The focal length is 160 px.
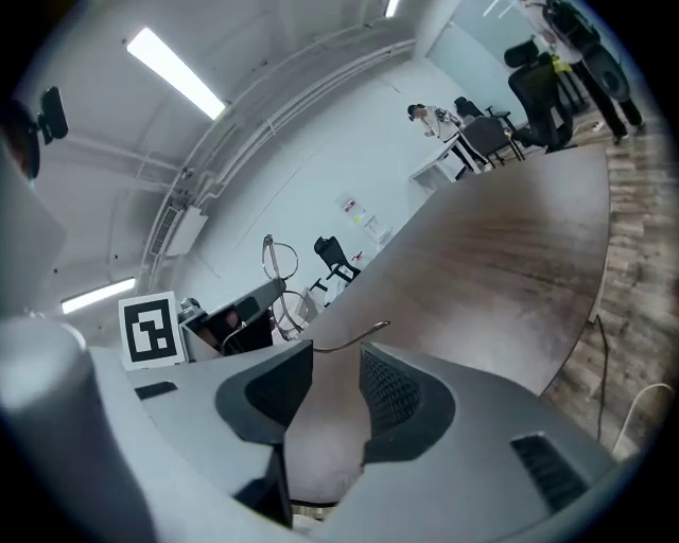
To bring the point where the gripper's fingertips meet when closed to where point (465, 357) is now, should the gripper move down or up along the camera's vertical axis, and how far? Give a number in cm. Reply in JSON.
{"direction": "down", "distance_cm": 8.4}

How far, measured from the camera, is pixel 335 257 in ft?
6.733

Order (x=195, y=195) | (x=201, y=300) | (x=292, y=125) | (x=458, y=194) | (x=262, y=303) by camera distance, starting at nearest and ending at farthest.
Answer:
(x=262, y=303)
(x=458, y=194)
(x=195, y=195)
(x=292, y=125)
(x=201, y=300)

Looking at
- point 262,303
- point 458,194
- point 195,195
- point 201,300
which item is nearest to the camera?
point 262,303

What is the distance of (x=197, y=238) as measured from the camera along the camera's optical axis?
2.465 metres

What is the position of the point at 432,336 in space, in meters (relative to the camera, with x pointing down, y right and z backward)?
(0.132, 0.181, -0.260)

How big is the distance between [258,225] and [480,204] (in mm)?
2754

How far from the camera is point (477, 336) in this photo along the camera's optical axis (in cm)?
18.7

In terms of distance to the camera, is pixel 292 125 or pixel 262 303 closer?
pixel 262 303

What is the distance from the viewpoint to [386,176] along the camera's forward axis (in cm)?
235.6

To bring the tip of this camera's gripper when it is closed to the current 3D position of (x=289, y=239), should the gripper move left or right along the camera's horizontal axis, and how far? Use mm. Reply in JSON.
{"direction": "left", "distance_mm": 743}

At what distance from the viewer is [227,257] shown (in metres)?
2.558

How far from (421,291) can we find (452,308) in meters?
0.111

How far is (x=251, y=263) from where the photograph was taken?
2586mm

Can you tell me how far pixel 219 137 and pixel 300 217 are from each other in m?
1.798

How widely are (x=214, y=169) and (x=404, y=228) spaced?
9.535 ft

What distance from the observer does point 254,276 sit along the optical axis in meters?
2.629

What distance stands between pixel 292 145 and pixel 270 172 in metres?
0.578

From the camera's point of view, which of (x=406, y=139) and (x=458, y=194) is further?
(x=406, y=139)

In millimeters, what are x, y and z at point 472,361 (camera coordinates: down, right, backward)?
(136, 197, -169)

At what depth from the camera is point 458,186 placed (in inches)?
22.51

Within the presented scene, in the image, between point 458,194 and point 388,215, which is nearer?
point 458,194

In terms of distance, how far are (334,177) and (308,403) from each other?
2676mm

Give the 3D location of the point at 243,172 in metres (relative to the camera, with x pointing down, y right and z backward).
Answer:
(-1.604, -1.565, -2.283)

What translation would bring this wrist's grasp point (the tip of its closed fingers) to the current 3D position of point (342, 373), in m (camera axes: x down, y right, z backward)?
(0.234, 0.025, -0.275)

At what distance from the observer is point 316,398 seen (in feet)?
1.219

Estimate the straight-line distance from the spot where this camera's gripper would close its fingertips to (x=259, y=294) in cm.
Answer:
14.4
